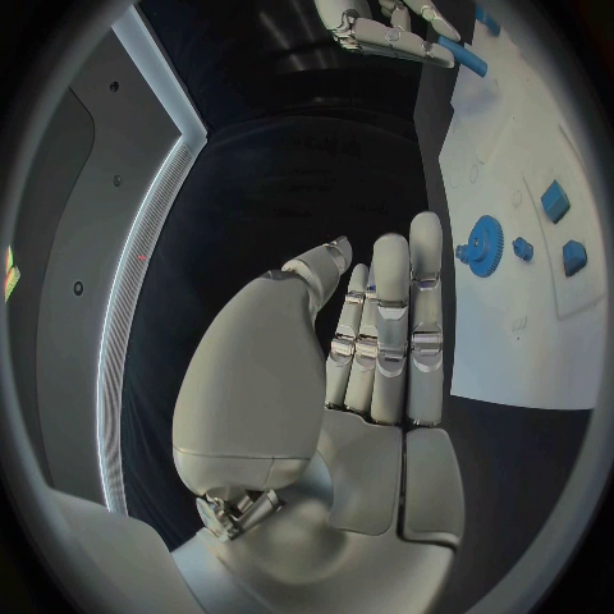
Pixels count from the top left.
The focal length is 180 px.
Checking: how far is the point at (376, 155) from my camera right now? 29.4 in
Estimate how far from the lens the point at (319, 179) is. 31.1 in
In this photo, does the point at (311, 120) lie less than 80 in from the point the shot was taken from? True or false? true
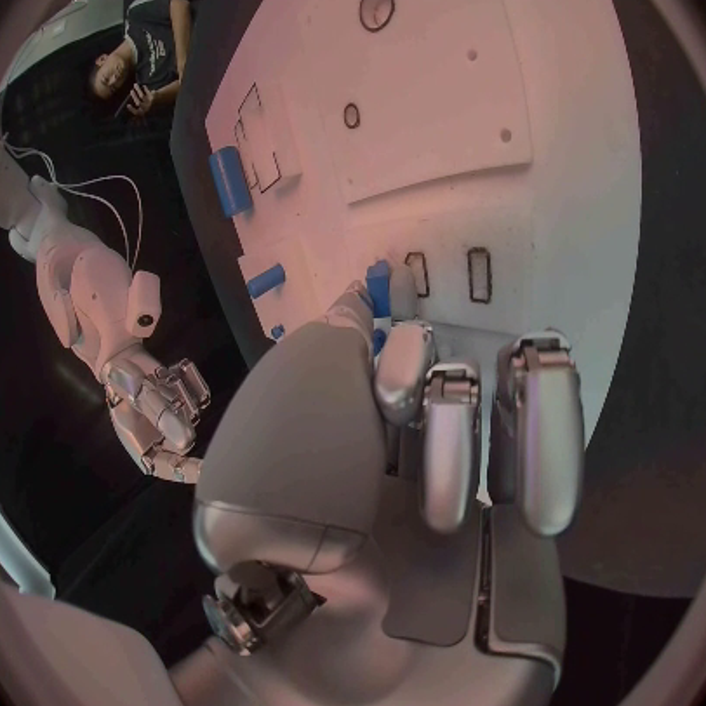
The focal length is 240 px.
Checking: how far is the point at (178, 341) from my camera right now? 31.7 in
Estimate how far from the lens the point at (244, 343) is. 19.3 in
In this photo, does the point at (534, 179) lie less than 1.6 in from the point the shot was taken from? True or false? false
